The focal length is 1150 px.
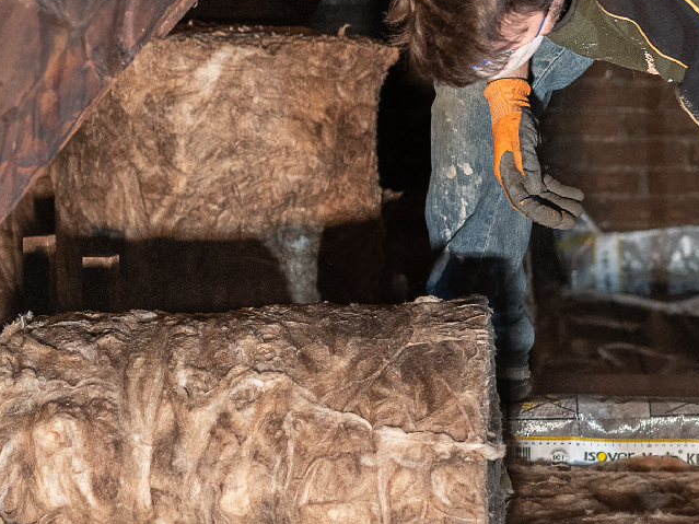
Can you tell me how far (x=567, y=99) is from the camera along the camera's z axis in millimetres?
3950

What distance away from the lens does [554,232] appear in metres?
3.93

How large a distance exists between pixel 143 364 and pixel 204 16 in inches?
46.4

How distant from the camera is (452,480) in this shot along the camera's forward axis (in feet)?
5.18

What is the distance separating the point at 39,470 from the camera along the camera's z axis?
5.48ft

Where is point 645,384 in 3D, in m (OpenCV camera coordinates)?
(0.61, 0.26, 2.34)

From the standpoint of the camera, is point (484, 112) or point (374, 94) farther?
point (374, 94)

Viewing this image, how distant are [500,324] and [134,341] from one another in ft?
2.29

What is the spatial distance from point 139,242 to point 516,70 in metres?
0.91

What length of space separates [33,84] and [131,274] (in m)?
0.83

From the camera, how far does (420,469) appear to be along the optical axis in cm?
158

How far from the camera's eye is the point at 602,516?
1811mm

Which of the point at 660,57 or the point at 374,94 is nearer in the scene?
the point at 660,57

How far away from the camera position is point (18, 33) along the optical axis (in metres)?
1.57

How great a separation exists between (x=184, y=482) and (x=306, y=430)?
18 centimetres

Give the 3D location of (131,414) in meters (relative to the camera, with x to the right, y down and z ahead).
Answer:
(-0.29, 0.21, 1.66)

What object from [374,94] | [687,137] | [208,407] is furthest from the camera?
[687,137]

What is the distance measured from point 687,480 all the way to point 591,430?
201mm

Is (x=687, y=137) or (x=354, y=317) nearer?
(x=354, y=317)

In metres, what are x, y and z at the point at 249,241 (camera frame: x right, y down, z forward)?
(-0.20, -0.04, 2.38)

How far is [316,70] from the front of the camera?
232 centimetres

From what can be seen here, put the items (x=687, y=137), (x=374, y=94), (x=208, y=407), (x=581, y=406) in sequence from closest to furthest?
1. (x=208, y=407)
2. (x=581, y=406)
3. (x=374, y=94)
4. (x=687, y=137)

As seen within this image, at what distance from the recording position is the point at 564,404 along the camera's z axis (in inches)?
81.7
